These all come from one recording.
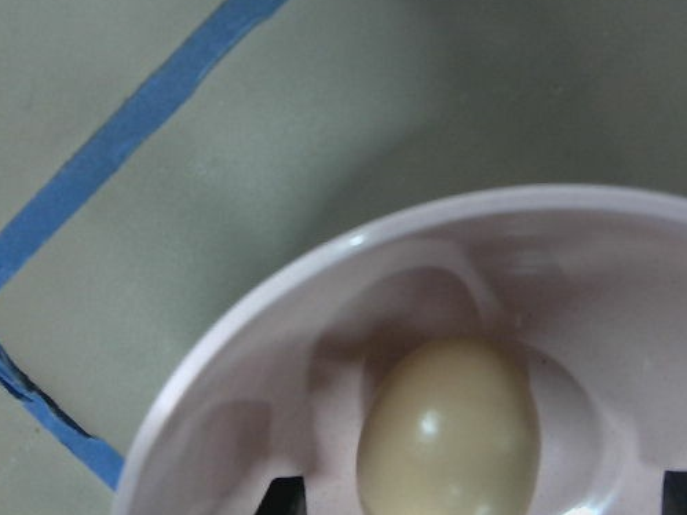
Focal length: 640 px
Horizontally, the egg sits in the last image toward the right.
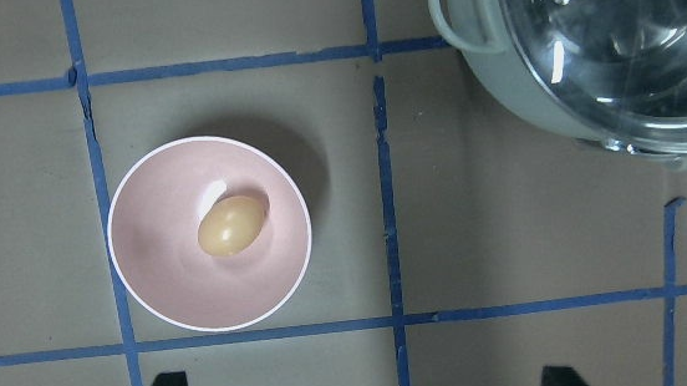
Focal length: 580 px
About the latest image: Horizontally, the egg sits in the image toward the left.
